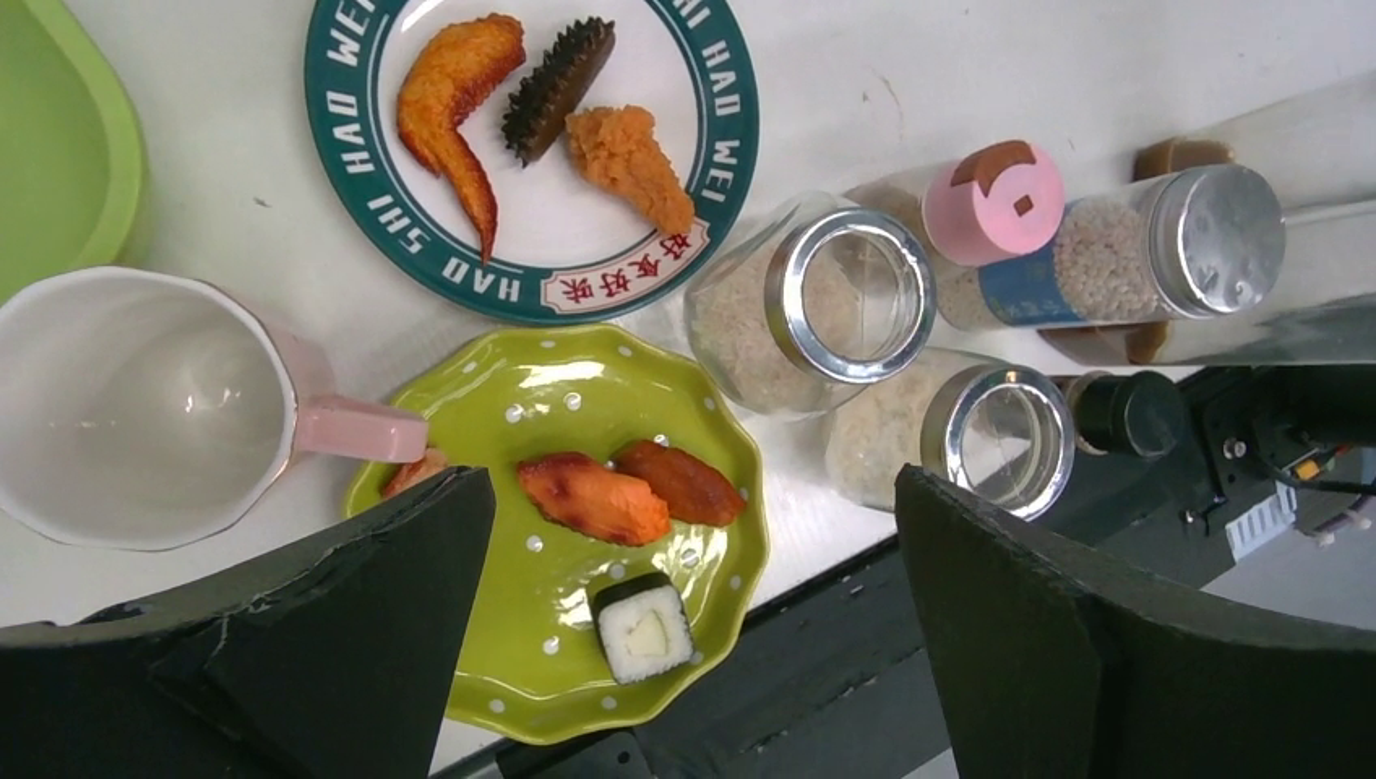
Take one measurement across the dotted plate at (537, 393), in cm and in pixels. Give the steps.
True size ≈ 19.1 cm
Edge pixels: (559, 329), (628, 724)
Size in the image = sqrt((628 - 559)^2 + (724 - 329)^2) = 401 px
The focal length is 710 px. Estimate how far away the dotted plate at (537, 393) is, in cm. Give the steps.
Distance = focal length * true size / size in the image = 710 * 19.1 / 401 = 33.8 cm
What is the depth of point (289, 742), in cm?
7.8
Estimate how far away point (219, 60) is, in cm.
29.8
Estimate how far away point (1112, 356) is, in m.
0.411
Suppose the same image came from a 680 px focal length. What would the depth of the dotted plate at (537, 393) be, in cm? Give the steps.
Distance = focal length * true size / size in the image = 680 * 19.1 / 401 = 32.4 cm
